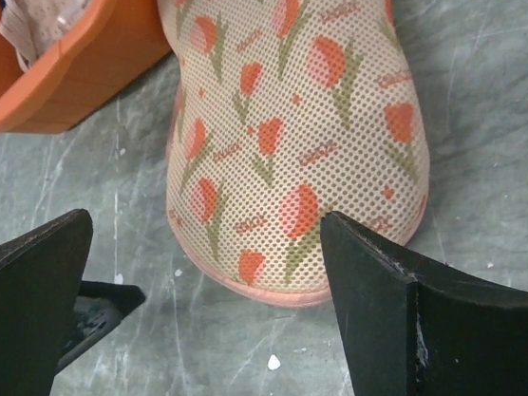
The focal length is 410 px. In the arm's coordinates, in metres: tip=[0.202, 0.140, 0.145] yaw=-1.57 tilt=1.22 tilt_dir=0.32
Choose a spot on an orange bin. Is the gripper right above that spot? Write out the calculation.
Orange bin: at (38, 101)
Where the gripper would land: (360, 238)
Error right in the image ≈ -0.219 m
Error up in the image ≈ 0.115 m
Image right, in the arm's axes = (cos(yaw), sin(yaw)) = (cos(-1.57), sin(-1.57)) = (0.001, -1.000)
Image up, in the arm's axes = (-sin(yaw), cos(yaw)) = (1.000, 0.001)
Move = error right * image right + error up * image up = -0.219 * (0.001, -1.000) + 0.115 * (1.000, 0.001) = (0.115, 0.219) m
Goal = tip + move = (0.202, 0.140) + (0.115, 0.219) = (0.317, 0.359) m
Distance to move = sqrt(0.115^2 + 0.219^2) = 0.247 m
Lined up (within 0.02 m)? 0.247 >= 0.02, so no
